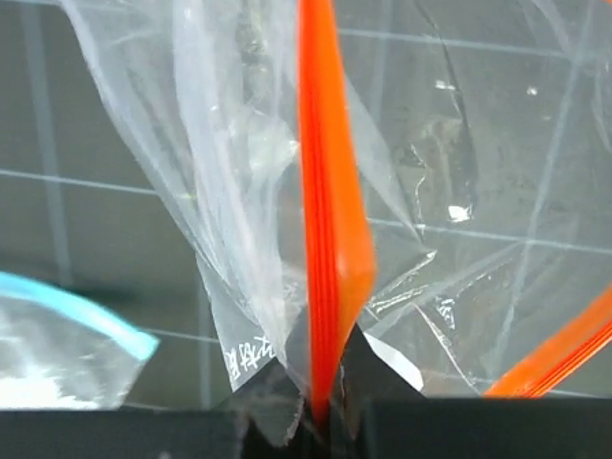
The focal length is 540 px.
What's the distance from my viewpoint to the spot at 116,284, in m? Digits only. 0.391
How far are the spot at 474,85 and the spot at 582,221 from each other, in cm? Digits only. 10.6
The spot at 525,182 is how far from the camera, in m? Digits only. 0.310
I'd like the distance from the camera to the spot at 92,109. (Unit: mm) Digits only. 345
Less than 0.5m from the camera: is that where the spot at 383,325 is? yes
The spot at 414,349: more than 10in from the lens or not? yes
